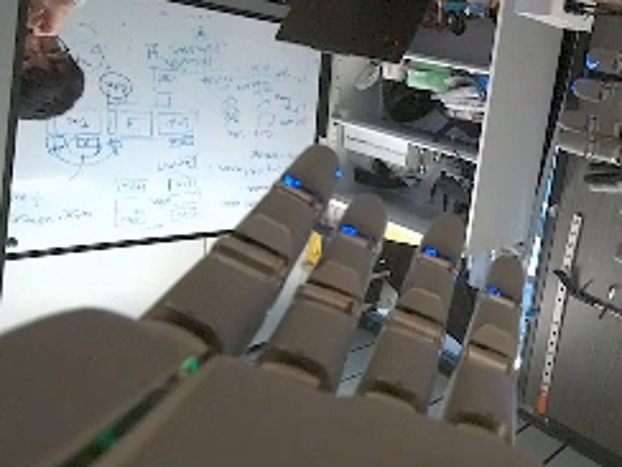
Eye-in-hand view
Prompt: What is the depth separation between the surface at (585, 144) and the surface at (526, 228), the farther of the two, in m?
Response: Close to 1.72 m.

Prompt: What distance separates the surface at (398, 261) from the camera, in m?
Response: 2.63 m from the camera.

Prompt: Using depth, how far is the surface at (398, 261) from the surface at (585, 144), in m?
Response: Around 2.24 m.

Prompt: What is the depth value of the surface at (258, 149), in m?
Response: 2.27 m, roughly.

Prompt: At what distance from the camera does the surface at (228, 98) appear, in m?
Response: Approximately 2.16 m.

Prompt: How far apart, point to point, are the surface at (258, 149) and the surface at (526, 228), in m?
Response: Straight line: 1.05 m.

